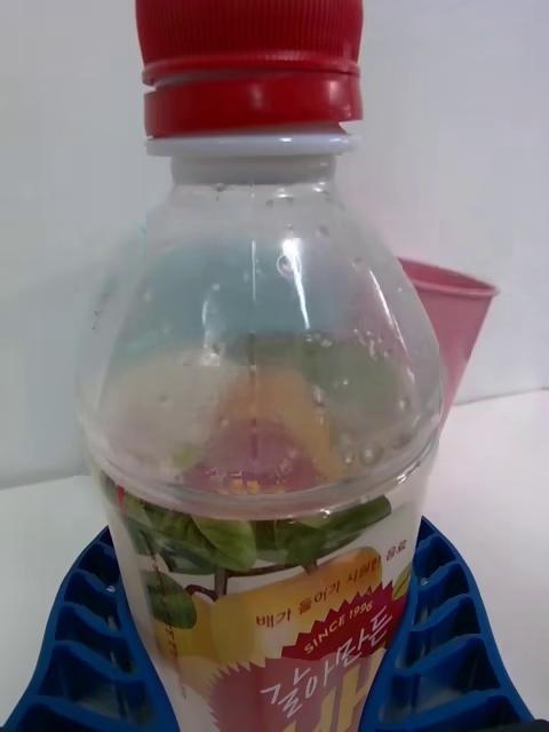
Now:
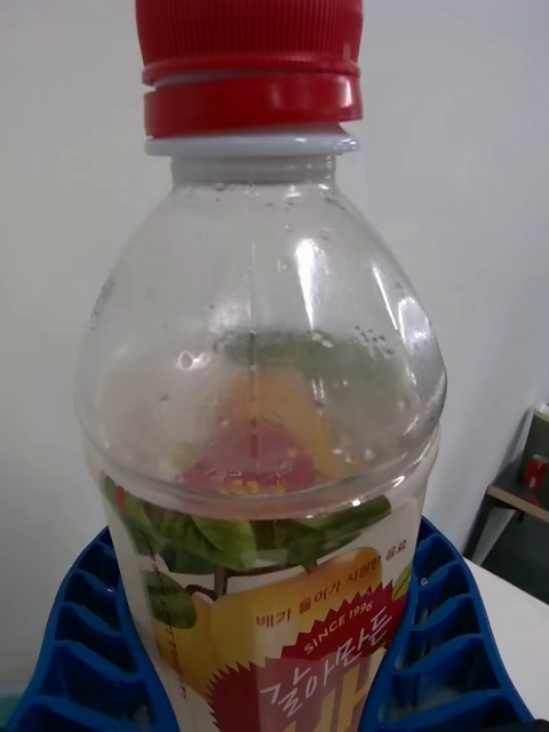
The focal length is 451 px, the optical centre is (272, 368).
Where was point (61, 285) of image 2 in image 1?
out of view
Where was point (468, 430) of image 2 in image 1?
out of view
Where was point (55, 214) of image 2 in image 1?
out of view
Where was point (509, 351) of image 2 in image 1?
out of view
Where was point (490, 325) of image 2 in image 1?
out of view
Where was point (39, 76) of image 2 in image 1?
out of view
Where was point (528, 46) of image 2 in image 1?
out of view
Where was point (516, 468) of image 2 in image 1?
out of view
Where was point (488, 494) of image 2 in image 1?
out of view
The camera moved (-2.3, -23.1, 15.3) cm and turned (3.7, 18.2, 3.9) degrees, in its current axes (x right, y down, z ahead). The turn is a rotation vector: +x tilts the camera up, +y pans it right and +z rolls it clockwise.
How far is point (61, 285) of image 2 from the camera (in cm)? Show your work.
Same point in image 1: out of view, so can't triangulate
Depth ≈ 19.0 cm
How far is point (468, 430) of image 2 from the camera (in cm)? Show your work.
Same point in image 1: out of view, so can't triangulate
Depth ≈ 78.6 cm
